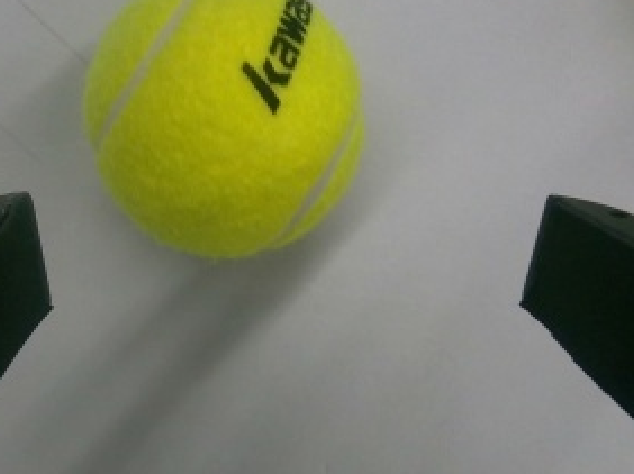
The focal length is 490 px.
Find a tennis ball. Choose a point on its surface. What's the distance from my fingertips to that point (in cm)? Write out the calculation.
Where the fingertips would meet: pixel (287, 219), depth ≈ 10.8 cm
Tennis ball: pixel (225, 111), depth ≈ 9.3 cm
Ahead = object depth - fingertip depth = 9.3 - 10.8 = -1.5 cm
Right of the fingertips ≈ -1.2 cm
Down from the fingertips ≈ -2.0 cm
Straight-line distance = √(ahead² + right² + down²) = √((-1.5)² + (-1.2)² + (-2.0)²) = 2.8 cm
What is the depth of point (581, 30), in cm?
18.6
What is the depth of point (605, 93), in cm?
18.7
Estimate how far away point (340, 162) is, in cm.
11.0
